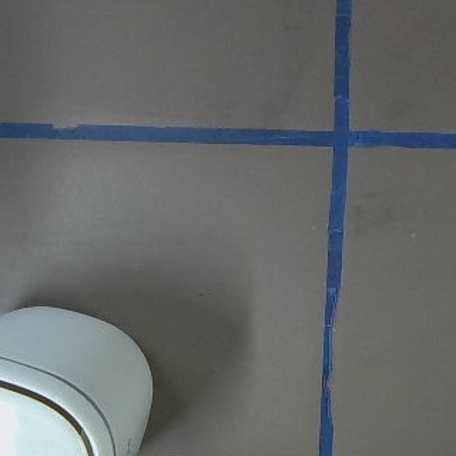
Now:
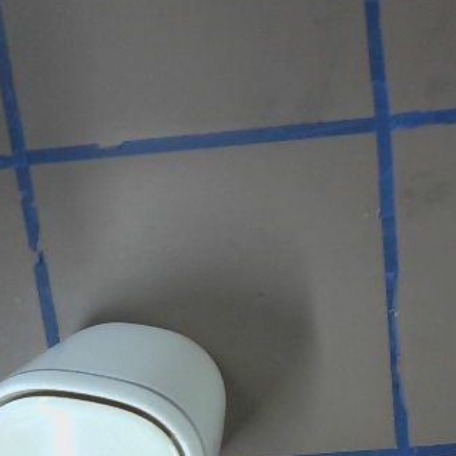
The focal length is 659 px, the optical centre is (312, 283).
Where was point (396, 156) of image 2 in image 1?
[350, 173]
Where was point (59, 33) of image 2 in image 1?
[22, 7]
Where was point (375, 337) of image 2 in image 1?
[310, 349]
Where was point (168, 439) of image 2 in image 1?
[77, 433]
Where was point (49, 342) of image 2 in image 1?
out of view
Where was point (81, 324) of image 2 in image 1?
[16, 304]
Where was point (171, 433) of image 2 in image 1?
[81, 428]
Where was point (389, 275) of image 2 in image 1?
[331, 290]
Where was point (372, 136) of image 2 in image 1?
[329, 150]
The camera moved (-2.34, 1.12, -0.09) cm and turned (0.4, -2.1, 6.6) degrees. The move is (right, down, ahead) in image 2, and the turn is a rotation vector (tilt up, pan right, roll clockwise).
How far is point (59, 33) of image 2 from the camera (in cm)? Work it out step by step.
Match in image 1: (22, 7)
Lens distortion: small
Without the rotation = (22, 7) rotated by (-0.4, 2.1, -6.6) degrees = (22, 50)
Parallax in x = 22 - 59 = -37 px
Pixels from centre = 22 - 312 = -290 px
Depth = (focal length * move right - pixels from centre * move ahead) / parallax = (659 * (-2.34) - (-290) * (-0.09)) / (-37) = (-1542.06 - 26.1) / (-37) = -1568.16 / (-37) = 42.4 cm
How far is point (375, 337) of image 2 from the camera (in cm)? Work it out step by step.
Match in image 1: (310, 349)
Lens distortion: small
Without the rotation = (310, 349) rotated by (-0.4, 2.1, -6.6) degrees = (342, 352)
Parallax in x = 342 - 375 = -33 px
Pixels from centre = 342 - 312 = 30 px
Depth = (focal length * move right - pixels from centre * move ahead) / parallax = (659 * (-2.34) - 30 * (-0.09)) / (-33) = (-1542.06 - (-2.7)) / (-33) = -1539.36 / (-33) = 46.6 cm
